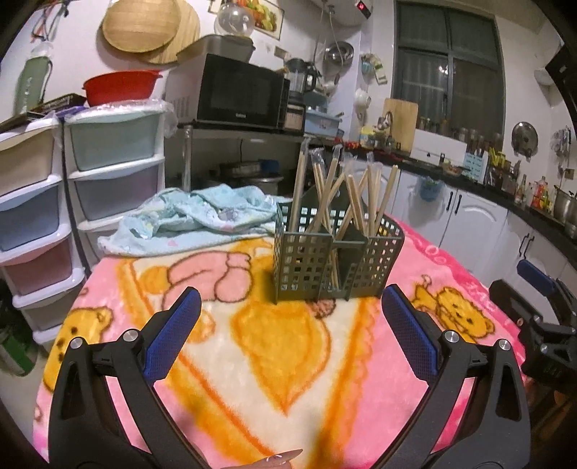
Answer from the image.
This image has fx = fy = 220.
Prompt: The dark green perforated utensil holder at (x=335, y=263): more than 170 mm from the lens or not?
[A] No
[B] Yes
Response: B

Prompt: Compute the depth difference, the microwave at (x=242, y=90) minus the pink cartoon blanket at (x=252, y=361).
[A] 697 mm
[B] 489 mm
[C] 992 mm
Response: B

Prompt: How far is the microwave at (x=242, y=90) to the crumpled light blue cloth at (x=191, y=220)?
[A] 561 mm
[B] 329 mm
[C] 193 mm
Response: A

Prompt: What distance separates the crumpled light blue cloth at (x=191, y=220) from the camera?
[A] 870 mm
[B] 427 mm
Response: B

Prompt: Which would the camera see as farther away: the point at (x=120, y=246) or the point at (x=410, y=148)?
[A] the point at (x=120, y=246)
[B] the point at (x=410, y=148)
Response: B

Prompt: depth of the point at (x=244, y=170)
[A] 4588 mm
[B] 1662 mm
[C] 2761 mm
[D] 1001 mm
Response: D

